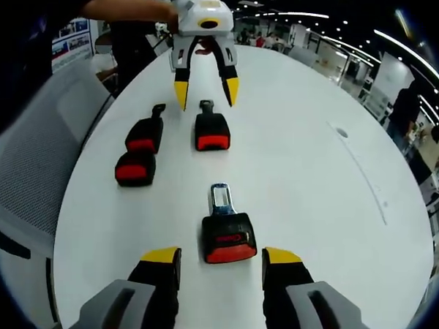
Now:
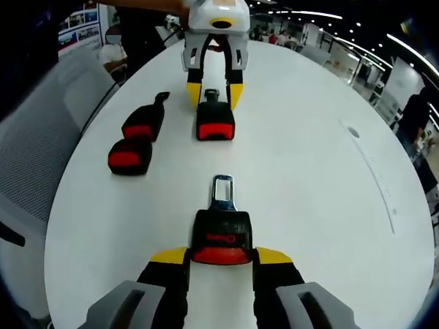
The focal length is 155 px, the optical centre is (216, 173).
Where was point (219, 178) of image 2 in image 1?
[216, 187]
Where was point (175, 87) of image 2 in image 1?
[169, 97]
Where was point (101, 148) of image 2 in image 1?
[103, 159]
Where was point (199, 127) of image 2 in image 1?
[197, 139]
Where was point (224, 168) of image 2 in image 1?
[221, 176]
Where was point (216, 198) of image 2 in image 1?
[217, 205]
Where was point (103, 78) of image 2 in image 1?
[96, 88]
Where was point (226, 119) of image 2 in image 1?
[222, 130]
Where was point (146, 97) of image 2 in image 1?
[143, 109]
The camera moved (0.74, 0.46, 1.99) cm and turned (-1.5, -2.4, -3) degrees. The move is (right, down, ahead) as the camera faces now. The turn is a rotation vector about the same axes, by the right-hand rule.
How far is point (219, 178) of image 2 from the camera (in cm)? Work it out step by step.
Match in image 1: (216, 187)
Lens distortion: small
Without the rotation = (216, 187) rotated by (1.5, 2.4, 3) degrees = (222, 183)
Disparity in y = 183 − 178 = 5 px, too small to triangulate
Depth by eye ≈ 17.5 cm
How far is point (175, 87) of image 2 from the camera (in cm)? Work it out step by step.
Match in image 1: (169, 97)
Lens distortion: too large to triangulate
Depth by eye ≈ 31.5 cm
